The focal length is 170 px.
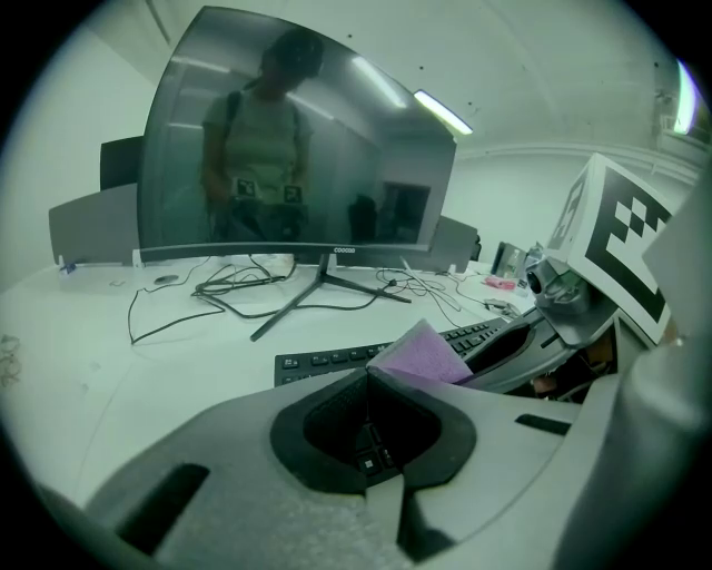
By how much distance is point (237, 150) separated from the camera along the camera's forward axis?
0.142 m

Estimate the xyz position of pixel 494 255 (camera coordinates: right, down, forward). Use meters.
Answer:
(2.367, -0.527, 2.531)

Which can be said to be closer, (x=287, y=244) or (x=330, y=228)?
(x=287, y=244)

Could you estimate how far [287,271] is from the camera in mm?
452

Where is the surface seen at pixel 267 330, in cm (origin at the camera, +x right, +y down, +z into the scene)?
(-13.5, 6.5, 21.8)

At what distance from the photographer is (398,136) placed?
25.9 cm

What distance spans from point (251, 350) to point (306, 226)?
18.9 centimetres

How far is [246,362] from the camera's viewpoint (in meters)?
0.162

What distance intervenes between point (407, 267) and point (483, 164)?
383.4 cm

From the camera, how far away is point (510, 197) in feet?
7.060

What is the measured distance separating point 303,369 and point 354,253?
0.739 ft

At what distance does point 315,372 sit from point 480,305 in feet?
1.674

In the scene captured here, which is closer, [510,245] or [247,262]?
[247,262]

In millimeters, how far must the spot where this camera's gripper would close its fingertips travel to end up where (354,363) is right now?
60

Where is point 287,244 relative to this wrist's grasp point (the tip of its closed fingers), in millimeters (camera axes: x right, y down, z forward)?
(-119, -114, 125)

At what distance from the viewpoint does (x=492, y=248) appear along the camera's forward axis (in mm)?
2560

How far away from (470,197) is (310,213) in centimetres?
382.8

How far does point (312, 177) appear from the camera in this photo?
21.4 cm

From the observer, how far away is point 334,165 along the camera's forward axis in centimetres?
22.4

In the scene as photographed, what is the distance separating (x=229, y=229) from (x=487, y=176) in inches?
156.31

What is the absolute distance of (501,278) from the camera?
85.1 centimetres

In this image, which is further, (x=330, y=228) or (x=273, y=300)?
(x=273, y=300)

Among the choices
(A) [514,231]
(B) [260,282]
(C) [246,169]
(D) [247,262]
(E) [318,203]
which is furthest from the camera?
(A) [514,231]

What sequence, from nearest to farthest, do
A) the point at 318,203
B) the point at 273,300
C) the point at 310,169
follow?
1. the point at 310,169
2. the point at 318,203
3. the point at 273,300

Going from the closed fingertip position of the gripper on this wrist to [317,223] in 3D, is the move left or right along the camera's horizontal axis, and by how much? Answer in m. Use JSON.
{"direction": "left", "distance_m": 0.077}

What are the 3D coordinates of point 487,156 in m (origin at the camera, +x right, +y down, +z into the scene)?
(2.454, -2.513, 2.335)

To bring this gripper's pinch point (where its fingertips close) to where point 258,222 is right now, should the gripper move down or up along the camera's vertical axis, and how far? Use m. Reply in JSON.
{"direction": "up", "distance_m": 0.138}
